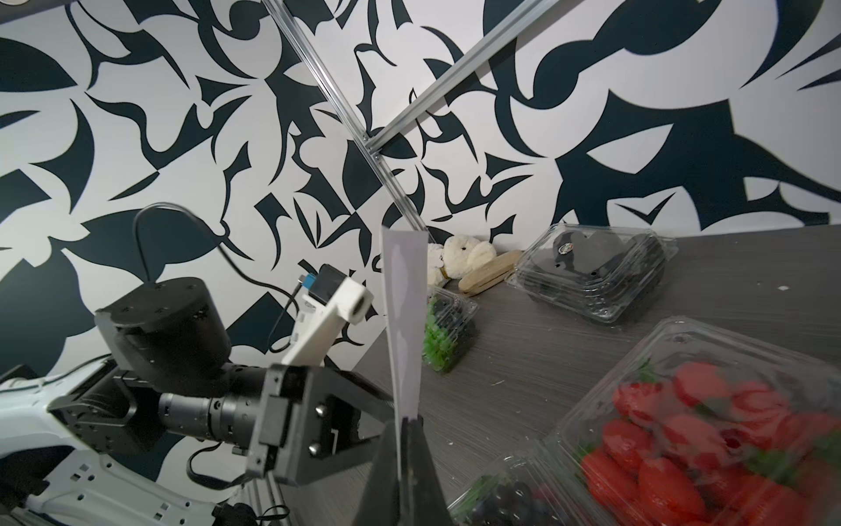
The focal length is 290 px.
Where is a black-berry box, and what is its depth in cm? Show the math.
Position in the image: (591, 268)
Endpoints: (534, 243), (654, 287)
Size in the image = √((654 - 534)² + (287 - 243)²) = 128 px
Real size ≈ 19.5 cm
Distance from the camera = focal length · real size / size in the image = 290 · 19.5 / 128 = 44.2 cm
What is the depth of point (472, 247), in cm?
75.0
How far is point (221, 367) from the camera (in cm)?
23.1
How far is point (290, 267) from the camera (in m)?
0.78
